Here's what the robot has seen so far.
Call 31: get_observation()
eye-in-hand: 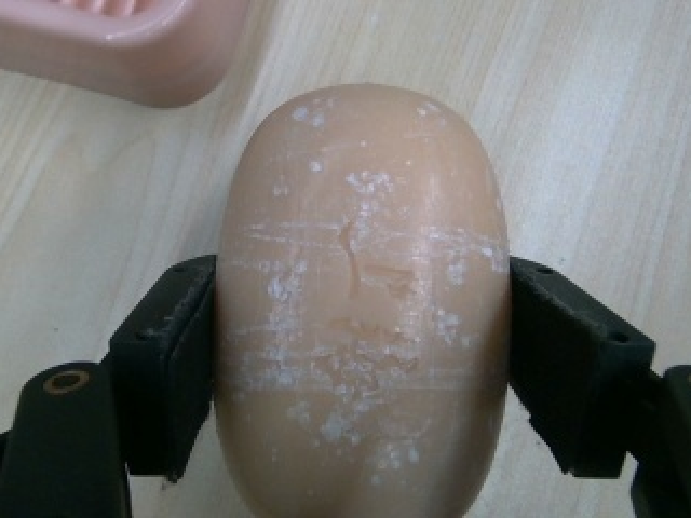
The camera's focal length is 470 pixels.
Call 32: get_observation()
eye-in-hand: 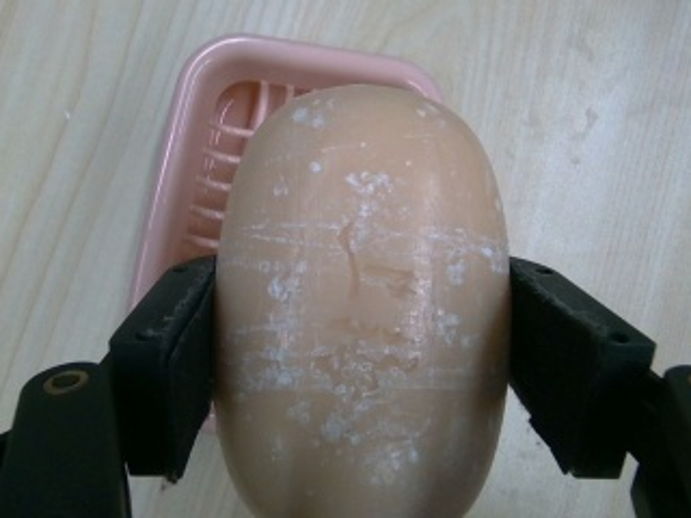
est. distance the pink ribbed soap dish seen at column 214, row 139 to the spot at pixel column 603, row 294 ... 15 centimeters
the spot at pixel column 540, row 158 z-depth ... 18 centimeters
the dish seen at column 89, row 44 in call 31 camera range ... 11 centimeters
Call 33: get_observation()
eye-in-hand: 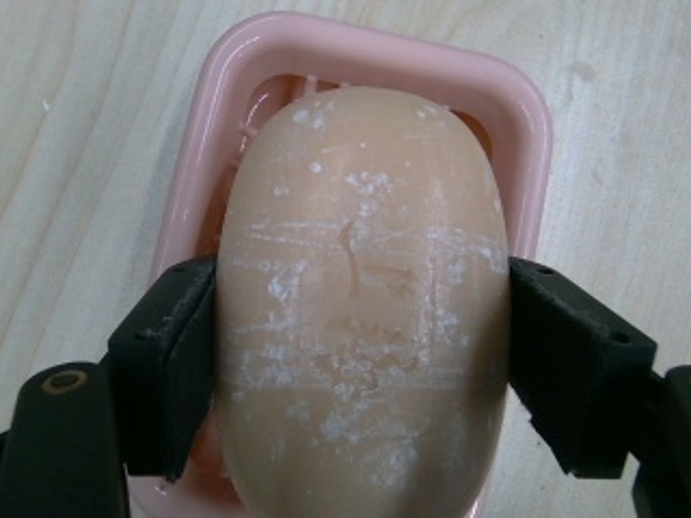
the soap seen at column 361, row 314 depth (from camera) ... 7 centimeters
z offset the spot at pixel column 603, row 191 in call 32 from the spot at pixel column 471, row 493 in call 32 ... 10 centimeters
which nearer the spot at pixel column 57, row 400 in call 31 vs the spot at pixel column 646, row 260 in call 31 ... the spot at pixel column 57, row 400 in call 31
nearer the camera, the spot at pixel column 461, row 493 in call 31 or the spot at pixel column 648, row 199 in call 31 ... the spot at pixel column 461, row 493 in call 31
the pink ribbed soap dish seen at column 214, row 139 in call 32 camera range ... 16 centimeters
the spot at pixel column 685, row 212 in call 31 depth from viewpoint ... 14 centimeters
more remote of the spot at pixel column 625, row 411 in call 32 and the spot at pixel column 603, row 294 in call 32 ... the spot at pixel column 603, row 294 in call 32
